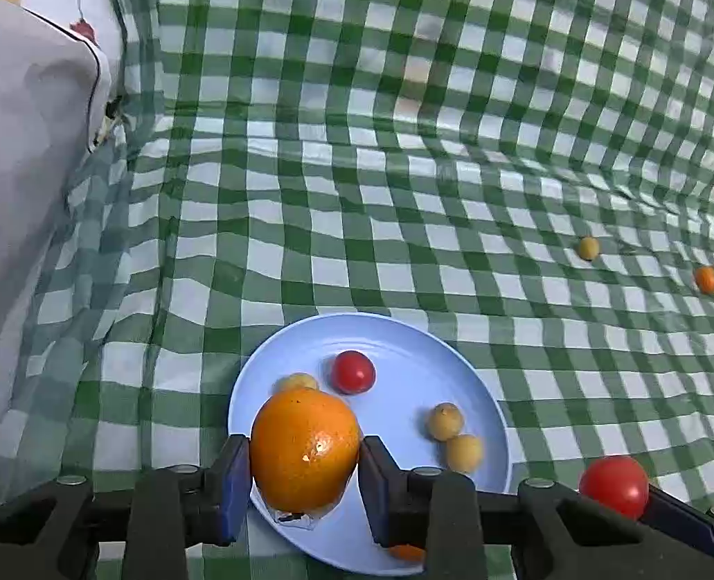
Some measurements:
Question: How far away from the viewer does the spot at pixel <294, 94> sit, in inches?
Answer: 23.3 in.

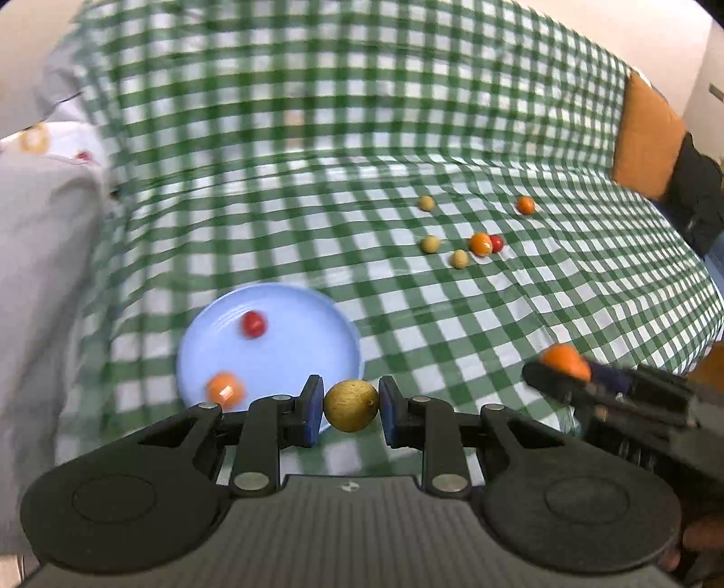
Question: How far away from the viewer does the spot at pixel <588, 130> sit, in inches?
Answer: 28.4 in.

